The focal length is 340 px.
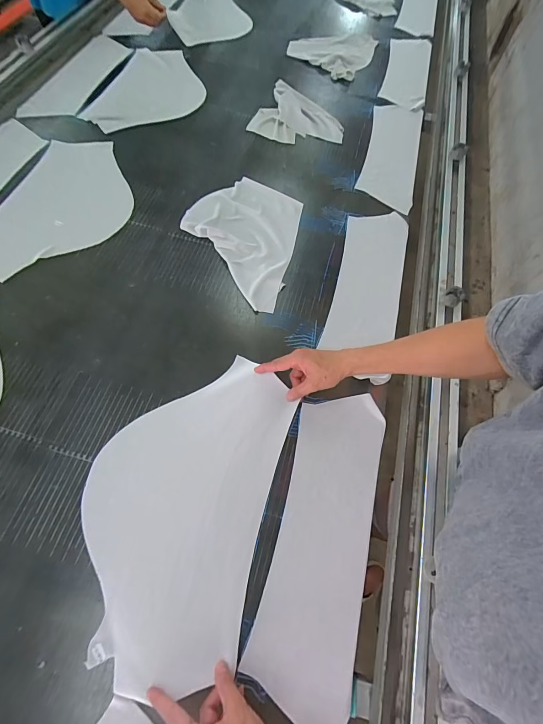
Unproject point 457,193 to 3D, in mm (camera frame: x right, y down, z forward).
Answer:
(505, -459, 936)

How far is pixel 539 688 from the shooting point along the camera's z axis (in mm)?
224

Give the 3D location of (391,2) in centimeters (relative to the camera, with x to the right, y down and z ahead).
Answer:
(51.1, -152.4, 146.0)

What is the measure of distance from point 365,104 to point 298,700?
1.421 m

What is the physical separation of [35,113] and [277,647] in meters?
1.327

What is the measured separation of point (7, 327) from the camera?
0.662 m

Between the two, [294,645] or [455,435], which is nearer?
[294,645]

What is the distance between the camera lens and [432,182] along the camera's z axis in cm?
93.3

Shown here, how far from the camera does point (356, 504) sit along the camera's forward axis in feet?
1.878

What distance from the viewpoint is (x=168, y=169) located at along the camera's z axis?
859 millimetres

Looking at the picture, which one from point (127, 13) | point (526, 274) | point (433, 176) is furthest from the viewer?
point (526, 274)

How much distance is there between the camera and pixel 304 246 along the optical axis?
0.795 metres

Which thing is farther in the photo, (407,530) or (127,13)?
(127,13)

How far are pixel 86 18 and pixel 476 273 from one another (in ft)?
6.435

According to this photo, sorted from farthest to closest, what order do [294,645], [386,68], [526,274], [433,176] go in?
[526,274], [386,68], [433,176], [294,645]

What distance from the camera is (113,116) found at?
36.84 inches

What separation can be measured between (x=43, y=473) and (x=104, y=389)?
0.162 m

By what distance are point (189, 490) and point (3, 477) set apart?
0.984ft

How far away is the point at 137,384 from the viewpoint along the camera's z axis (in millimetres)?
627

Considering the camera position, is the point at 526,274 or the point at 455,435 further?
the point at 526,274

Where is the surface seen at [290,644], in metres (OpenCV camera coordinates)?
(0.027, 0.398, 0.485)

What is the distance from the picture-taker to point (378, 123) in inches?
41.40

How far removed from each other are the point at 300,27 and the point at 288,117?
583 mm
